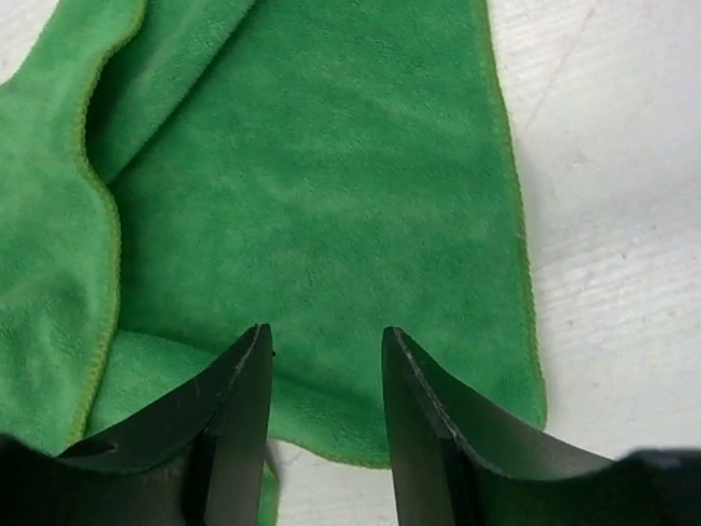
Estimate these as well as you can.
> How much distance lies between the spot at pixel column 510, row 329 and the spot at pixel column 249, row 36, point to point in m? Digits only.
0.149
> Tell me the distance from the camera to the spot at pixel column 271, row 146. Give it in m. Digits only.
0.227
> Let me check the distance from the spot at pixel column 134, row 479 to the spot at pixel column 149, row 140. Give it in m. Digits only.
0.209
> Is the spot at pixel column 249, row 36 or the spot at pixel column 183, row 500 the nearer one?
spot at pixel column 183, row 500
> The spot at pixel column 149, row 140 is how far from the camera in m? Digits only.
0.233
